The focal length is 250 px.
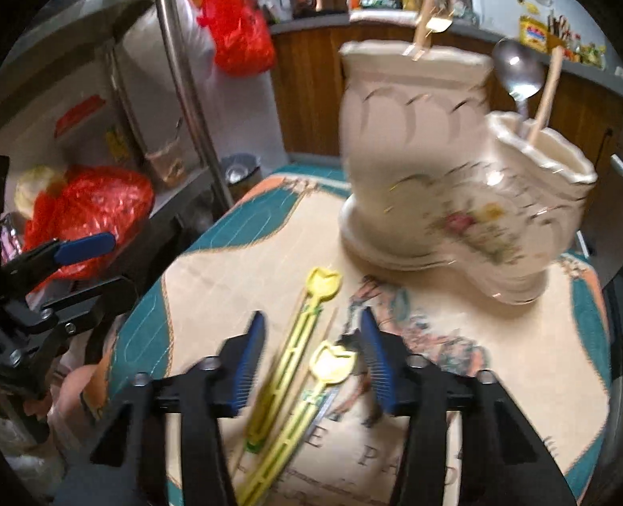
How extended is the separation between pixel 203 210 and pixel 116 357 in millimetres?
682

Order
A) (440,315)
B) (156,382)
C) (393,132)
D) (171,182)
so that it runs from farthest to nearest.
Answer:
(171,182)
(440,315)
(393,132)
(156,382)

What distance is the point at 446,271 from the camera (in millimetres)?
172

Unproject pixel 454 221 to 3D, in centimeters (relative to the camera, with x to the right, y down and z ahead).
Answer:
(8.2, -1.8, 12.3)

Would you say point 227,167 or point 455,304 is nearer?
point 455,304

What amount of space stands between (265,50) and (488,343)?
3.273 feet

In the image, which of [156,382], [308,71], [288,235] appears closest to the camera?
[156,382]

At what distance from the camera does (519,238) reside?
0.323 feet

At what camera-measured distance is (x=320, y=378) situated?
0.438ft

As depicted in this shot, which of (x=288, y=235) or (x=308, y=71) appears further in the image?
(x=308, y=71)

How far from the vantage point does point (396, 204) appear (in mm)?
127

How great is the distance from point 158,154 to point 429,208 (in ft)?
1.469

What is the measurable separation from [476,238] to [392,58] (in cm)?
11.0

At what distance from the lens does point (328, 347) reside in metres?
0.148

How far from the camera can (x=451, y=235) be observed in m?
0.136

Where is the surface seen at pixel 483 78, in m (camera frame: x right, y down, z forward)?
(0.083, -0.085, 0.074)

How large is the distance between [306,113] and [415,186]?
1.107 meters

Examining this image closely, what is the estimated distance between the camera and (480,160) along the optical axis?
0.318 ft

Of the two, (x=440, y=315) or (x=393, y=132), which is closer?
(x=393, y=132)

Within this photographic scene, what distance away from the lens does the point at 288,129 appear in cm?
114.5

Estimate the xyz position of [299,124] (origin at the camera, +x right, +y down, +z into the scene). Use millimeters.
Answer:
(-58, -629, 1088)

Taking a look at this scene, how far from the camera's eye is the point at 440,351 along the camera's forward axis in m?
0.135

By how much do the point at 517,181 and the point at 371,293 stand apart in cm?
12.3
